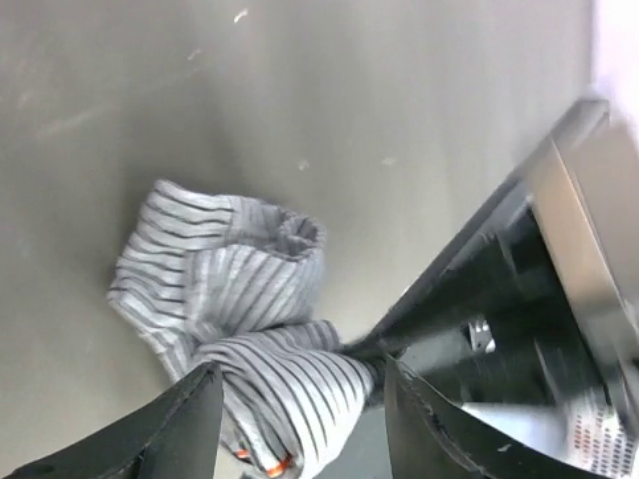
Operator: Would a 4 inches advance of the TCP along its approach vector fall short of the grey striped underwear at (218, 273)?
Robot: No
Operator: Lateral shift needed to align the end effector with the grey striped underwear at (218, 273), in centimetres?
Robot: Left by 3.3 centimetres
